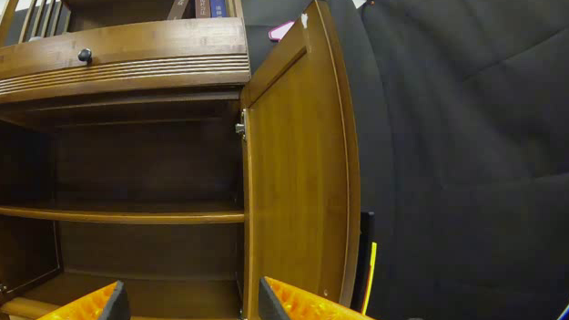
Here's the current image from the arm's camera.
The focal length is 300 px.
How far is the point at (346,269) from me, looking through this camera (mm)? About 180 mm.
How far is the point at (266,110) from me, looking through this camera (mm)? About 344 mm.
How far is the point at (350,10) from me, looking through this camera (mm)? About 1084 mm.
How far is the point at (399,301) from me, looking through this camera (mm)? About 865 mm.
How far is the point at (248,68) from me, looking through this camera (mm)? About 411 mm.
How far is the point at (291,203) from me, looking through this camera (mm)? About 277 mm.
